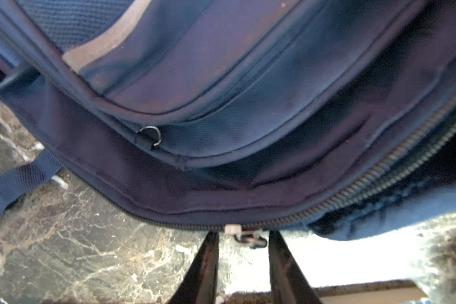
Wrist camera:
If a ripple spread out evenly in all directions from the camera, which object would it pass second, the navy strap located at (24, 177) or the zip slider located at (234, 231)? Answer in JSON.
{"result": "the navy strap"}
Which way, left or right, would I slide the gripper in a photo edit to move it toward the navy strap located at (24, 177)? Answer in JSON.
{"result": "left"}
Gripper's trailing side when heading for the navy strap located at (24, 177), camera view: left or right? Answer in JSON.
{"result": "right"}
